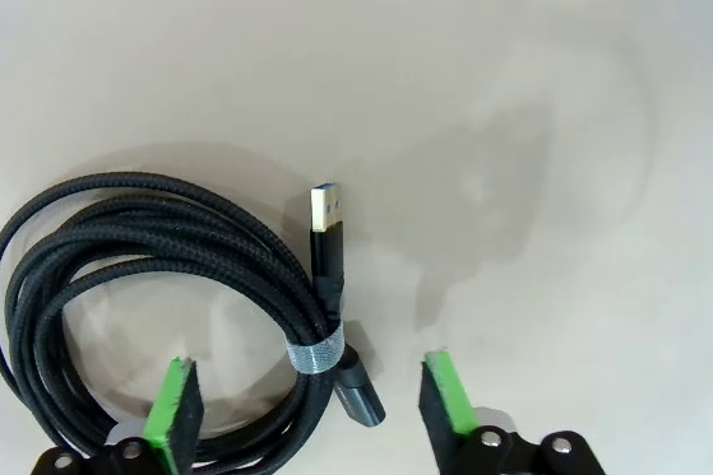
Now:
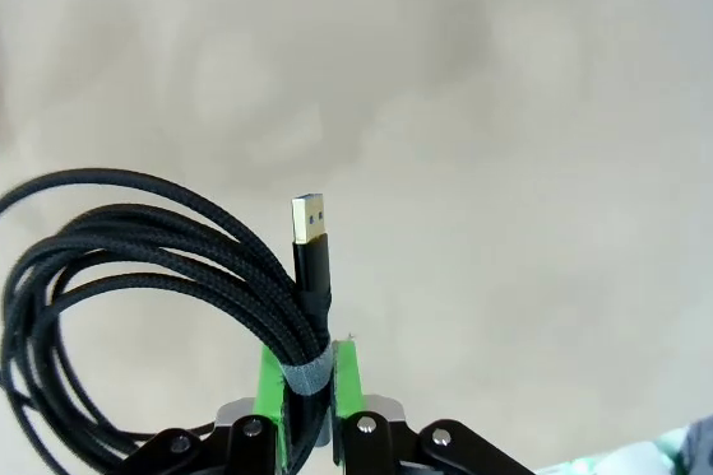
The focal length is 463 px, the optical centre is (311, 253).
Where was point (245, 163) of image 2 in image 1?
[145, 342]
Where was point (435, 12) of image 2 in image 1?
[526, 112]
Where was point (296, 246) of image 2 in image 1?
moved
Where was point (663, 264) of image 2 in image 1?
[668, 413]
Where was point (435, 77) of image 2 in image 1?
[496, 227]
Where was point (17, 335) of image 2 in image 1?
on the gripper
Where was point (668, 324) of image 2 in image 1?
[650, 458]
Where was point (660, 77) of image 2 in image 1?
out of view
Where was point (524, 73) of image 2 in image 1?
[617, 224]
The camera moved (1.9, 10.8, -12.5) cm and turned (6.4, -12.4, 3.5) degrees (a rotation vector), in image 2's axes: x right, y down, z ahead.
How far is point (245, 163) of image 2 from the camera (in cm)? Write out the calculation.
Same point in image 1: (145, 342)
Lens distortion: too large to triangulate
Depth by eye ≈ 28.5 cm
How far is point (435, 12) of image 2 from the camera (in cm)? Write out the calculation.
Same point in image 1: (526, 112)
Lens distortion: too large to triangulate
Depth by eye ≈ 24.4 cm
